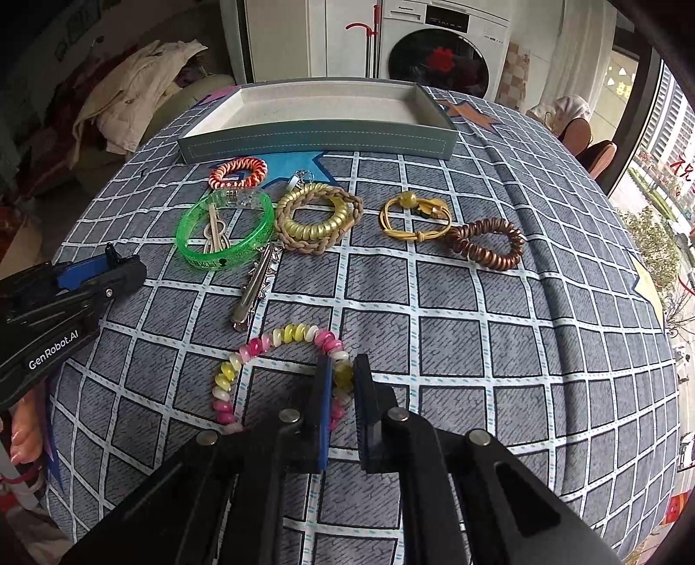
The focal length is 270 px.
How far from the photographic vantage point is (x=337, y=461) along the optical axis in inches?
4.18

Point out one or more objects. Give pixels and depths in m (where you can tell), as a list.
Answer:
- grey tray-like box (316,139): 0.224 m
- yellow cord bracelet (414,217)
- green bangle (226,230)
- brown spiral tie (486,243)
- pink-yellow spiral hair tie (282,337)
- orange spiral tie (238,173)

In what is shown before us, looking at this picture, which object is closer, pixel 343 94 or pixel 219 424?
pixel 219 424

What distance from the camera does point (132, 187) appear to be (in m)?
0.236

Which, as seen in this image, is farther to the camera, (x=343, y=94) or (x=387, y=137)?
(x=343, y=94)

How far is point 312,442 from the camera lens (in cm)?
7.2

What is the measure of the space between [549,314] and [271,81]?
18.74 inches

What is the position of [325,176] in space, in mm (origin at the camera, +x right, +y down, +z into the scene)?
(-13, -103, 213)

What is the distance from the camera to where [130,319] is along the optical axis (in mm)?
142

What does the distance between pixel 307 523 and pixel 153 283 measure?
0.178 m

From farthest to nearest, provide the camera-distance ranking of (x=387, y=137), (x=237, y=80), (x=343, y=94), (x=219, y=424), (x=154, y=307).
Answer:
(x=237, y=80) → (x=343, y=94) → (x=387, y=137) → (x=154, y=307) → (x=219, y=424)

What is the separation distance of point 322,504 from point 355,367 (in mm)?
68

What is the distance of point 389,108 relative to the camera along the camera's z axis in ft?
1.022

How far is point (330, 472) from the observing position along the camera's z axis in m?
0.103

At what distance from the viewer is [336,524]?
0.293ft

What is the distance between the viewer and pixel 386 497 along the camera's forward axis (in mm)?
96

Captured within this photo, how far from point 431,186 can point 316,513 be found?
244 millimetres

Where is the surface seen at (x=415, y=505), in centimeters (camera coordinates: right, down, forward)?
(1.7, 4.7, 4.5)
